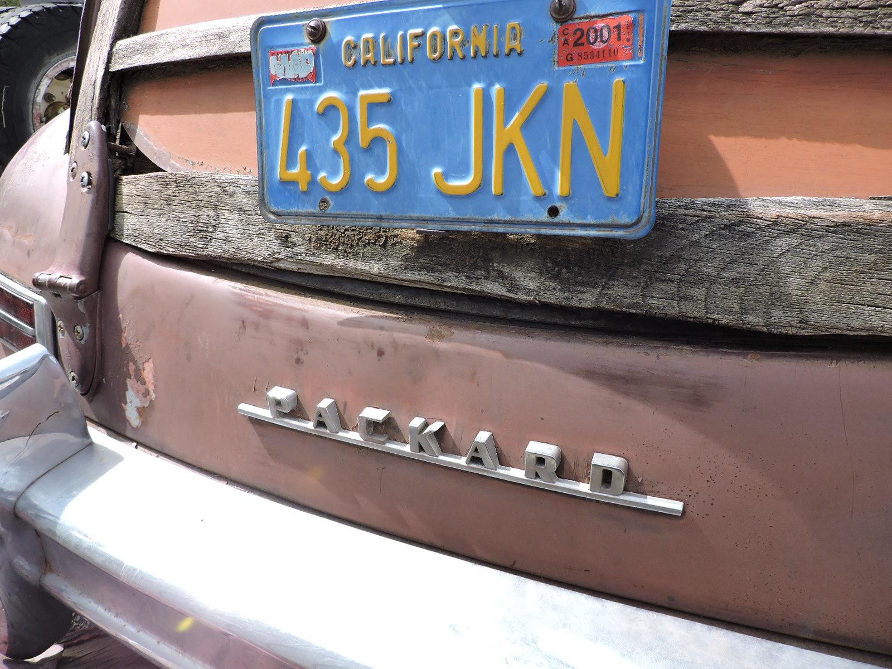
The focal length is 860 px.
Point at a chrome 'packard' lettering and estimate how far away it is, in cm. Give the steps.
Position in the image: (470, 461)
Edge pixels: (242, 404), (680, 504)
Span in the image = √((680 - 242)² + (504 - 404)²) = 449 px
Physical span ≈ 35.8 cm
Depth = focal length × physical span / span in the image = 860 × 35.8 / 449 = 68.6 cm
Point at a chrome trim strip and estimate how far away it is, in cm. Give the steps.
Position in the image: (474, 468)
Edge pixels: (238, 411), (680, 511)
Span in the image = √((680 - 238)² + (511 - 411)²) = 453 px
Physical span ≈ 35.4 cm
Depth = focal length × physical span / span in the image = 860 × 35.4 / 453 = 67.2 cm
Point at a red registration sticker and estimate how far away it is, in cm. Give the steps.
Position in the image: (596, 41)
Edge pixels: (557, 49), (633, 33)
Span in the image = √((633 - 557)² + (49 - 33)²) = 78 px
Physical span ≈ 5.3 cm
Depth = focal length × physical span / span in the image = 860 × 5.3 / 78 = 58.4 cm
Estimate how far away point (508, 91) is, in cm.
61.4
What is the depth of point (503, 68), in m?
0.61
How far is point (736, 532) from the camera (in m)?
0.62
